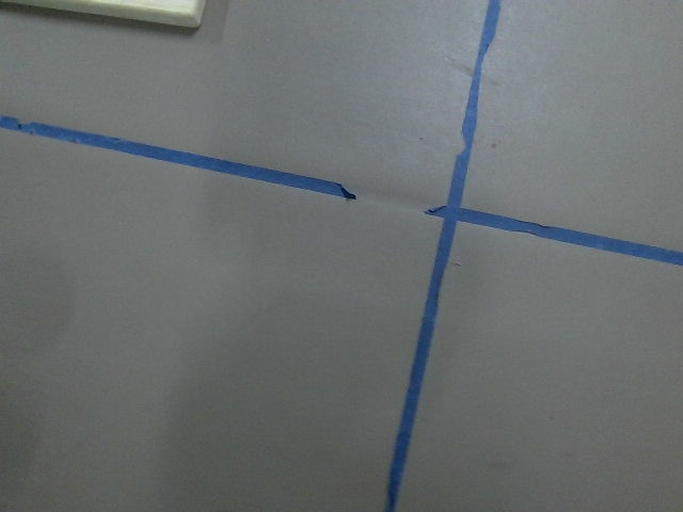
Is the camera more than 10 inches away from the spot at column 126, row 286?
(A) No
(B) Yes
(B)
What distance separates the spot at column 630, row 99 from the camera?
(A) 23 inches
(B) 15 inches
(B)
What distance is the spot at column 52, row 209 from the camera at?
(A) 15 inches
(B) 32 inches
(A)
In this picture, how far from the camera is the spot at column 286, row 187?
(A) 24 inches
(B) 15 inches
(B)
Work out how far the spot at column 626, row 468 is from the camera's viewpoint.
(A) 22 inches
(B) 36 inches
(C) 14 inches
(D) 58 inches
(C)
